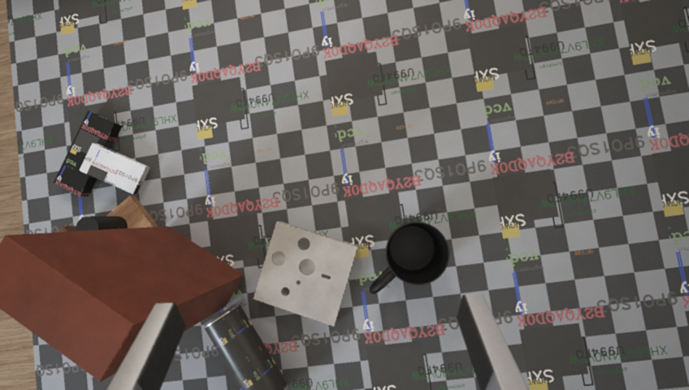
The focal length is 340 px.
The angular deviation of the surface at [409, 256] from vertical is 90°.
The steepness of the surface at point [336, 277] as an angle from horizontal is 0°.
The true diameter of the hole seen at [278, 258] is 20 mm.
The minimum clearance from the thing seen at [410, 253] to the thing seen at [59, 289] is 182 mm.
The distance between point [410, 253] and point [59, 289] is 378 mm.
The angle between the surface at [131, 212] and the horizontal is 0°.
